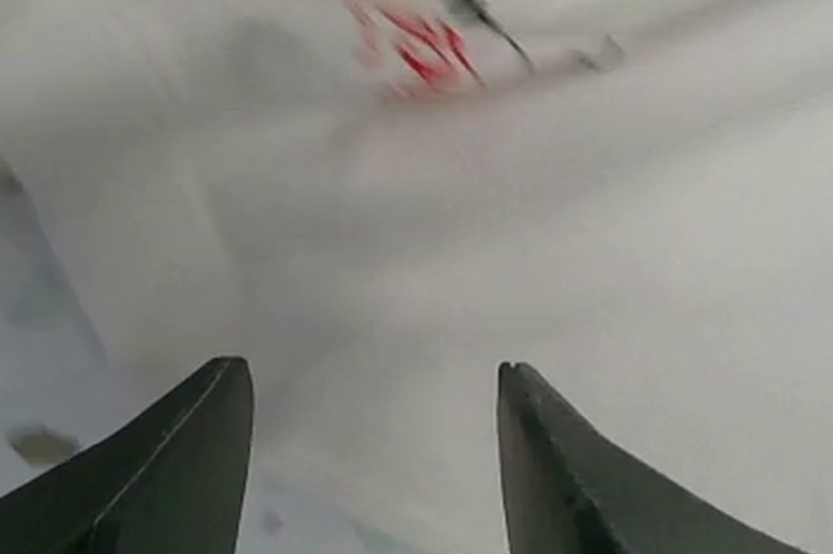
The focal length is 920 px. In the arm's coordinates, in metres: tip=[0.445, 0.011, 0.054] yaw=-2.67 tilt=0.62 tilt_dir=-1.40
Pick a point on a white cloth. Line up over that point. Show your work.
White cloth: at (824, 248)
Where the gripper would land: (339, 300)
Offset right in the image ~ 0.114 m
Offset up in the image ~ 0.004 m
Image right, in the arm's axes = (cos(yaw), sin(yaw)) = (cos(-2.67), sin(-2.67)) = (-0.891, -0.454)
Image up, in the arm's axes = (-sin(yaw), cos(yaw)) = (0.454, -0.891)
Move = offset right * image right + offset up * image up = 0.114 * (-0.891, -0.454) + 0.004 * (0.454, -0.891) = (-0.100, -0.055) m
Goal = tip + move = (0.445, 0.011) + (-0.100, -0.055) = (0.345, -0.044) m
Distance to move = sqrt((-0.100)**2 + (-0.055)**2) = 0.114 m
Lined up before moving (within 0.02 m)? 0.114 >= 0.02, so no
